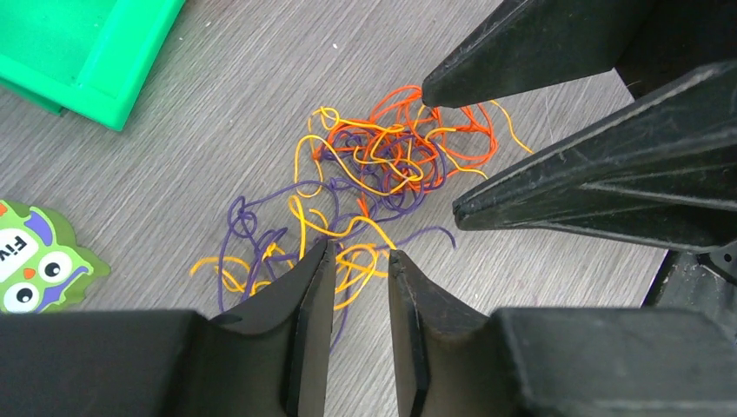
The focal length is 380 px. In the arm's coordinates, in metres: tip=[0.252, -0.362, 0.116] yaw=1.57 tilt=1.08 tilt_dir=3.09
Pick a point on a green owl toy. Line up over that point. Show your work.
Green owl toy: pixel (49, 268)
Where the gripper would land: (348, 268)
Gap right in the picture: about -0.172 m
Gap up in the picture: about -0.002 m
Picture right, in the arm's axes = (cos(yaw), sin(yaw)) = (cos(1.57), sin(1.57)) = (0.001, 1.000)
Picture up, in the arm's axes = (-sin(yaw), cos(yaw)) = (-1.000, 0.001)
Move = gap right * picture right + gap up * picture up = -0.172 * (0.001, 1.000) + (-0.002) * (-1.000, 0.001) = (0.002, -0.172) m
New position = tip + move = (0.252, -0.362) + (0.002, -0.172) = (0.254, -0.534) m
Distance to move = sqrt(0.002^2 + (-0.172)^2) = 0.172 m
Lined up already (within 0.02 m)? 0.172 >= 0.02, so no
